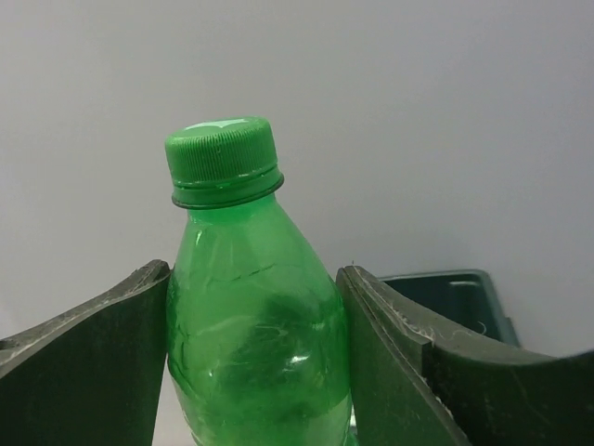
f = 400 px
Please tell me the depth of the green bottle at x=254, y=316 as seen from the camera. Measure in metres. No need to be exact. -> 0.10 metres
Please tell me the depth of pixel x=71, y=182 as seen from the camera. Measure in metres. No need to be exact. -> 0.65 metres
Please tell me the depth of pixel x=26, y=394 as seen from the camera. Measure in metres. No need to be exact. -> 0.05 metres
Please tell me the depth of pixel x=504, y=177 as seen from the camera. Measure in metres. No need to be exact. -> 0.53 metres
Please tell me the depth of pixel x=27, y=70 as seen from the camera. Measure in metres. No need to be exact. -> 0.58 metres
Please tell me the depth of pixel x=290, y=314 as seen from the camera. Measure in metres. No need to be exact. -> 0.11 metres
